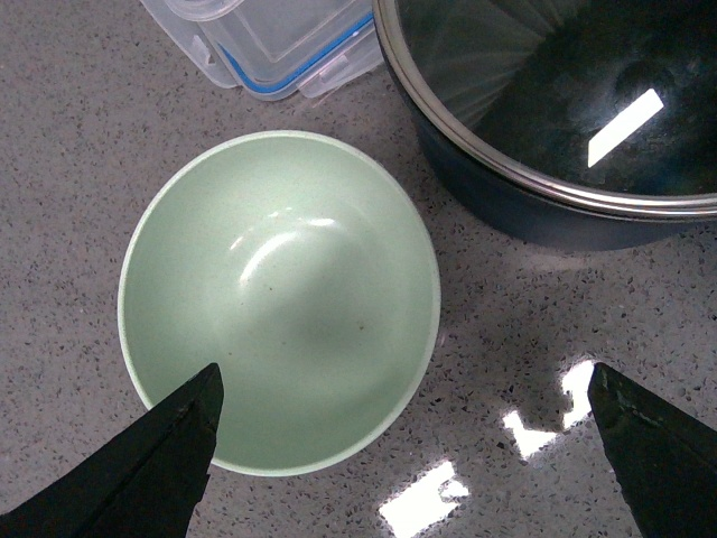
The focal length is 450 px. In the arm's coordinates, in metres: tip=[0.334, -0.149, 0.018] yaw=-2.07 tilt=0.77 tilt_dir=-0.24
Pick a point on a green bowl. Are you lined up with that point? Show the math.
Green bowl: pixel (280, 260)
Where the gripper would land, going straight down: (419, 373)
Error right in the image ≈ -0.076 m
Error up in the image ≈ 0.056 m
Image right, in the arm's axes = (cos(yaw), sin(yaw)) = (cos(-2.07), sin(-2.07)) = (-0.479, -0.878)
Image up, in the arm's axes = (-sin(yaw), cos(yaw)) = (0.878, -0.479)
Move = error right × image right + error up × image up = -0.076 × (-0.479, -0.878) + 0.056 × (0.878, -0.479) = (0.086, 0.040) m
Goal = tip + move = (0.334, -0.149) + (0.086, 0.040) = (0.420, -0.109) m
Distance to move = √(0.086² + 0.040²) = 0.095 m
Lined up (within 0.02 m)? 0.095 ≥ 0.02, so no
